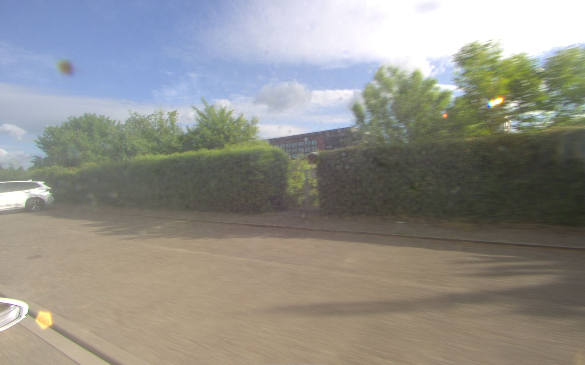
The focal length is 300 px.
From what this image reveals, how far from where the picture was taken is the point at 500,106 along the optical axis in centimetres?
754

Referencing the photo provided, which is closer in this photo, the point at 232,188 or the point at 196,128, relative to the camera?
the point at 232,188

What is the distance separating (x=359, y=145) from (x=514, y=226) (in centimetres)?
483

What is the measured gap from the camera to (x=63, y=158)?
3153 centimetres

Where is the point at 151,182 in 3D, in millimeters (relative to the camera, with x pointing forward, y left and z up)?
(13882, 6546, 234)

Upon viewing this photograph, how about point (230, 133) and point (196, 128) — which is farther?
point (196, 128)

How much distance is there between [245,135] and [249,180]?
6.91 meters

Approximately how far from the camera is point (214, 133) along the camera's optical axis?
16510 millimetres

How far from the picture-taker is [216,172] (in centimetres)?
1144

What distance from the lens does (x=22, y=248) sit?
7.36m

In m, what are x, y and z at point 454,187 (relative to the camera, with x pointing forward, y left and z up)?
(7.51, -4.07, 0.02)

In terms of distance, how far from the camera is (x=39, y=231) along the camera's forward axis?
10013 millimetres

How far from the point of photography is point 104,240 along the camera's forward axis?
798 cm

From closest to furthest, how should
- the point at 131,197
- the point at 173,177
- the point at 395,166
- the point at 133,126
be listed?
the point at 395,166
the point at 173,177
the point at 131,197
the point at 133,126

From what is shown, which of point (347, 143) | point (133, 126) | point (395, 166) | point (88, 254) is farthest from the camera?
point (133, 126)

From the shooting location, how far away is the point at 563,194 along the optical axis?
21.0ft

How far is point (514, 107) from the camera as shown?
8864mm

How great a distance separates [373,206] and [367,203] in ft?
0.62

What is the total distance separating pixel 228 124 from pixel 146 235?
10164mm

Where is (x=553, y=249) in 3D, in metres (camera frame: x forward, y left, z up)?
(5.13, -4.48, -1.02)

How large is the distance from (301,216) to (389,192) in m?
3.14

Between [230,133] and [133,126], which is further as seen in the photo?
[133,126]

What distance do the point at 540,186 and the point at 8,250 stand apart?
12.5 metres
